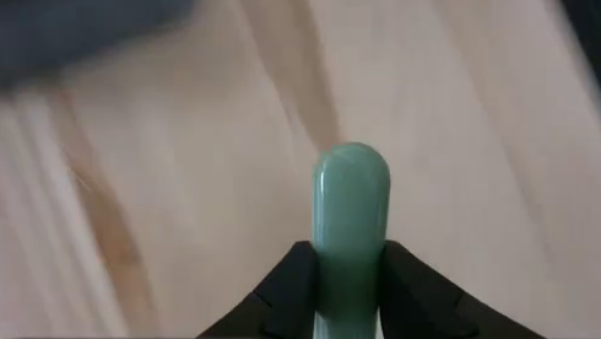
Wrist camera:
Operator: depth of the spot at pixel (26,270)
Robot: From the viewpoint of this photo, the spot at pixel (26,270) is 0.160m away.
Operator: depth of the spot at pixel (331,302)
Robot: From the viewpoint of this photo, the spot at pixel (331,302) is 0.095m away.
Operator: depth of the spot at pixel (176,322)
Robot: From the viewpoint of this photo, the spot at pixel (176,322) is 0.157m away.
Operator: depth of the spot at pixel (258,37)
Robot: From the viewpoint of this photo, the spot at pixel (258,37) is 0.171m away.
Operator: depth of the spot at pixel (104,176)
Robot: From the viewpoint of this photo, the spot at pixel (104,176) is 0.164m away.
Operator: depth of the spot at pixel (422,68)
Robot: From the viewpoint of this photo, the spot at pixel (422,68) is 0.169m away.
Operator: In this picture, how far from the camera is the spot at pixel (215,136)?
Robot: The spot at pixel (215,136) is at a depth of 0.166m.
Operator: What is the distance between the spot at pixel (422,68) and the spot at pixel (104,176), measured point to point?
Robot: The distance of the spot at pixel (422,68) from the spot at pixel (104,176) is about 0.139m.
